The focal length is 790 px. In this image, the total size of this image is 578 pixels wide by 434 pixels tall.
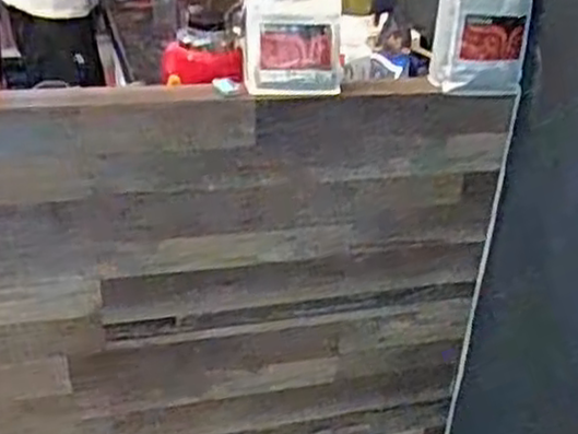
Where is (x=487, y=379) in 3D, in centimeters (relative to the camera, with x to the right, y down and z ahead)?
(42.6, 34.8, 164.9)

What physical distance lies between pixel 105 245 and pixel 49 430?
395mm

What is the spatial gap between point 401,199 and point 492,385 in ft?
1.544

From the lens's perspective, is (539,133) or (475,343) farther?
(475,343)

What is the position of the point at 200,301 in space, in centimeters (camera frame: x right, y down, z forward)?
(-16.1, 15.7, 145.8)

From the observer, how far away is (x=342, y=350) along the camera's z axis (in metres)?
1.601

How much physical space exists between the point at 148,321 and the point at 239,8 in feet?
1.863

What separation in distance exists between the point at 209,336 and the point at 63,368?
26.9cm

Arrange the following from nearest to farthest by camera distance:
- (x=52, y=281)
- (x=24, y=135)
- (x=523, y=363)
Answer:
(x=24, y=135) < (x=52, y=281) < (x=523, y=363)

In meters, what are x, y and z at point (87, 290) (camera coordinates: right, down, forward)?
(-0.348, 0.130, 1.388)

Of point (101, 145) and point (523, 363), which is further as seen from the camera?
point (523, 363)

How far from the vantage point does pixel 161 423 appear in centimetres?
155.0

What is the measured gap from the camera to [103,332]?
1.432 m

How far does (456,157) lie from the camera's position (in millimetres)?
1467

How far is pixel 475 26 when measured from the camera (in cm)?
132.5

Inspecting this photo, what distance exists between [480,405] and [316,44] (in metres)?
0.857

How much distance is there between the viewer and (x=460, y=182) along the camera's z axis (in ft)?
4.894

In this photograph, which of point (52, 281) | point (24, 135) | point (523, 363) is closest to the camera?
point (24, 135)

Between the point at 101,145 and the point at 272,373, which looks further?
the point at 272,373

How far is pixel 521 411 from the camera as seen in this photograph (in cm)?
160.3

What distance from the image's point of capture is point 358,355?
1620mm

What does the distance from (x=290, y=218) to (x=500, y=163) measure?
0.403m

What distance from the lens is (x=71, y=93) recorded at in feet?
4.081
